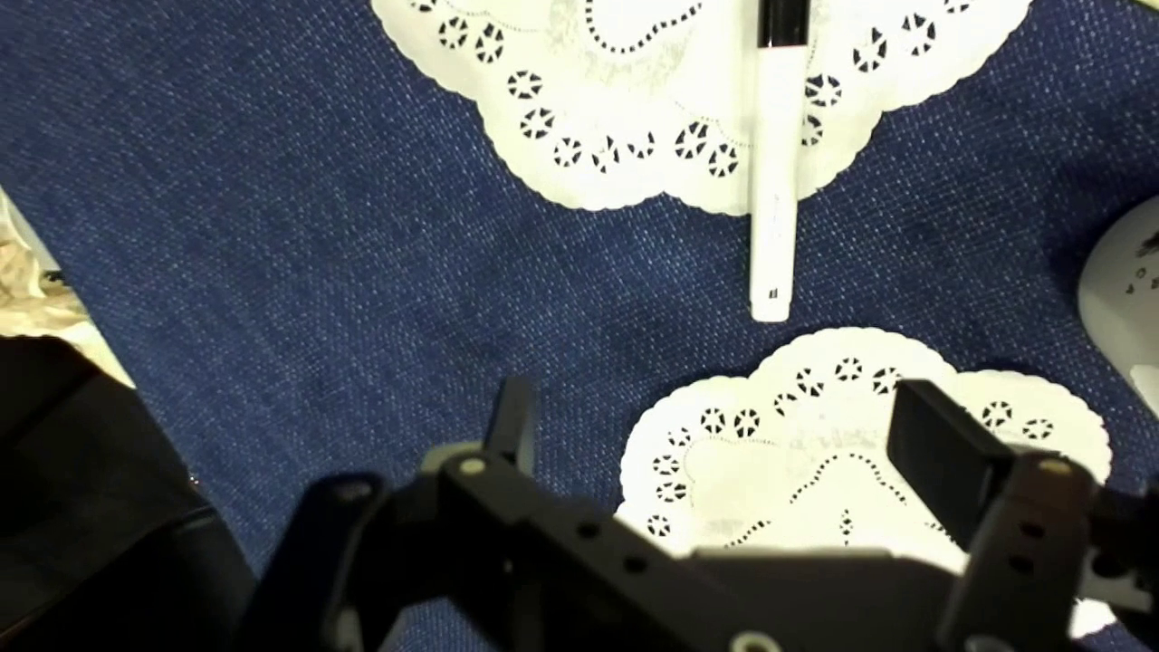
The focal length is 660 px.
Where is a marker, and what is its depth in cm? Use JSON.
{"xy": [766, 227], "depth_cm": 26.0}
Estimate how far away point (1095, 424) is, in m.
0.274
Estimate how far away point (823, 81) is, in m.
0.244
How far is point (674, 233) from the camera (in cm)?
27.5
